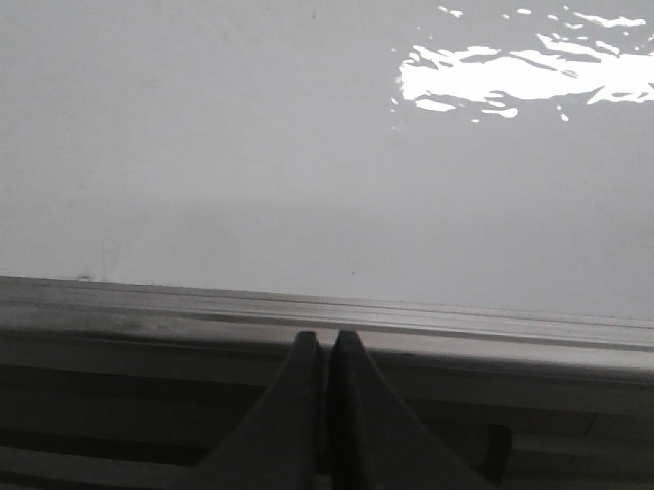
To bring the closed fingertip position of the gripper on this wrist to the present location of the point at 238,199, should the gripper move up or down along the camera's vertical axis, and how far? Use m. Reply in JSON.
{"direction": "up", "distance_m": 0.043}

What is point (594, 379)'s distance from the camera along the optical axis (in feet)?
0.56

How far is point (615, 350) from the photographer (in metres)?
0.17

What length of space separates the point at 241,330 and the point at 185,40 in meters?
0.12

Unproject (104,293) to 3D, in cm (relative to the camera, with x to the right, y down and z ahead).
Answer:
(-8.0, 2.5, 18.3)

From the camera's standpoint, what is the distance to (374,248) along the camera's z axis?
18.4 cm

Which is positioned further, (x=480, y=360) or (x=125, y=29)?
(x=125, y=29)

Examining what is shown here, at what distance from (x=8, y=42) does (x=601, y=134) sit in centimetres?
23.3

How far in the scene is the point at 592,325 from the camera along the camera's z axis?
174 mm

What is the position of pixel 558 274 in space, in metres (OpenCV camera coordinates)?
(0.081, 0.017, 0.177)

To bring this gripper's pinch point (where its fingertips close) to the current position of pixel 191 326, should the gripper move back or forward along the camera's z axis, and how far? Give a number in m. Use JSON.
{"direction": "forward", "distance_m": 0.063}

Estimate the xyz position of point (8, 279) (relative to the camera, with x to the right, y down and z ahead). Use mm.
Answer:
(-118, 20, 189)

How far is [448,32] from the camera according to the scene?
0.636 ft

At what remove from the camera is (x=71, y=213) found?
194mm

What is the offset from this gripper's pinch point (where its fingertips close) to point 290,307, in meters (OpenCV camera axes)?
(-0.013, -0.003, 0.067)

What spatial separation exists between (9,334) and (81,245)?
0.125ft

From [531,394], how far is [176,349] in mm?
120

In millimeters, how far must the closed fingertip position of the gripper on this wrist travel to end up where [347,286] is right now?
68

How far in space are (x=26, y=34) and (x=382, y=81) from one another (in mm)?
145

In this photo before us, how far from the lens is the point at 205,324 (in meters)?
0.18

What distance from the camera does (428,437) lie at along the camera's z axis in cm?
7.4

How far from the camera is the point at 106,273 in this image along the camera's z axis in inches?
7.49

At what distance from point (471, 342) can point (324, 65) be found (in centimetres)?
11.6

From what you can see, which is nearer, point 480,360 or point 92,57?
point 480,360

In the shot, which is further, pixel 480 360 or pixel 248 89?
pixel 248 89
